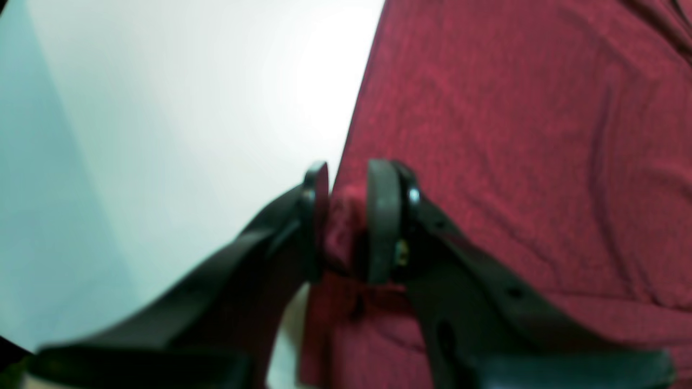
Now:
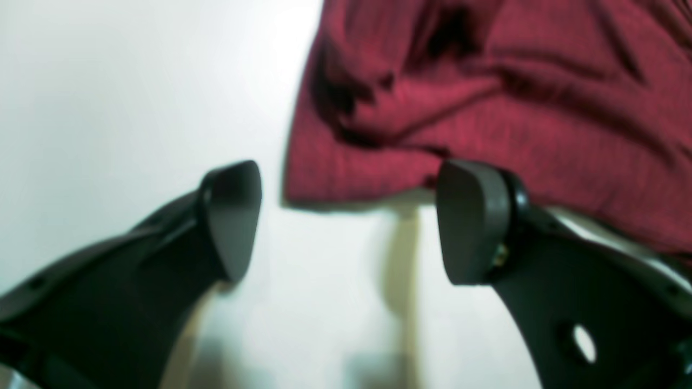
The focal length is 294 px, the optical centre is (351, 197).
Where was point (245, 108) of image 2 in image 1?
[353, 79]
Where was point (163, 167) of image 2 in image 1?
[303, 111]
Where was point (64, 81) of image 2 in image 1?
[255, 58]
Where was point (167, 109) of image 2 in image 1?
[309, 77]
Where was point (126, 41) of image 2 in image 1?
[289, 38]
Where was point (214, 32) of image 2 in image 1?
[338, 35]
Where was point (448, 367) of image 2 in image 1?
hidden
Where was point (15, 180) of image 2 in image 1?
[224, 111]
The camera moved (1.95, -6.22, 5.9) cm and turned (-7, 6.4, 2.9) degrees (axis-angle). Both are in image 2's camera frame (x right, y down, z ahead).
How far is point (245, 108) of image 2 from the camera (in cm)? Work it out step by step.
Same point in image 1: (353, 79)
Lens distortion: small
Corrected for the turn = (353, 79) rotated by (7, -6.4, -2.9) degrees = (312, 35)
Disparity in y = 35 - 108 = -73 px
Pixels from centre = 35 - 197 = -162 px
Depth = (focal length * move down - pixels from centre * move ahead) / disparity = (294 * (-6.22) - (-162) * 5.9) / (-73) = (-1828.68 - (-955.8)) / (-73) = -872.88 / (-73) = 12.0 cm
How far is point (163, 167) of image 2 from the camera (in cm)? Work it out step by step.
Same point in image 1: (303, 111)
Lens distortion: small
Corrected for the turn = (303, 111) rotated by (7, -6.4, -2.9) degrees = (260, 71)
Disparity in x = 260 - 163 = 97 px
Pixels from centre = 260 - 351 = -91 px
Depth = (focal length * move right - pixels from centre * move ahead) / disparity = (294 * 1.95 - (-91) * 5.9) / 97 = (573.3 - (-536.9)) / 97 = 1110.2 / 97 = 11.4 cm
